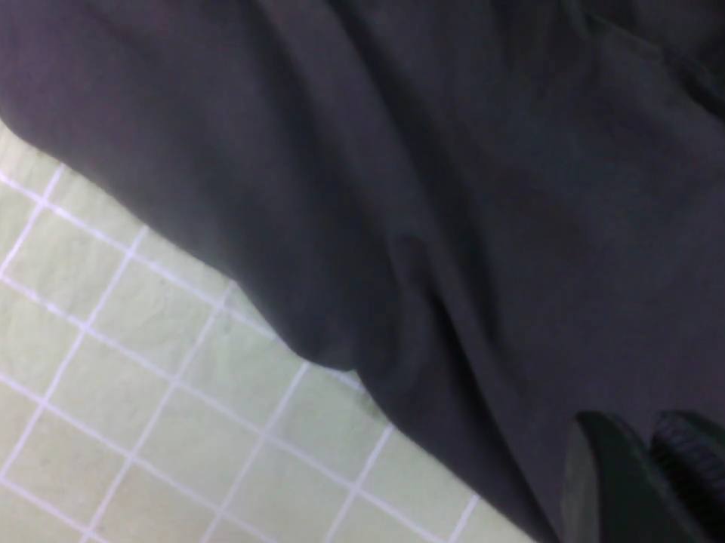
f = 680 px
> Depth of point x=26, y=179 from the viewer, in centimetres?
Looks like 32.4 cm.
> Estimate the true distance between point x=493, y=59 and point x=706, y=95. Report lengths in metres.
Roughly 0.092 m in a straight line.
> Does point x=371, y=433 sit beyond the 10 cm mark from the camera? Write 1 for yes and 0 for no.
1
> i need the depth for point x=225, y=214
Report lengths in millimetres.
282 mm from the camera.
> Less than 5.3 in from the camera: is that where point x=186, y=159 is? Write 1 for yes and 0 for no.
0
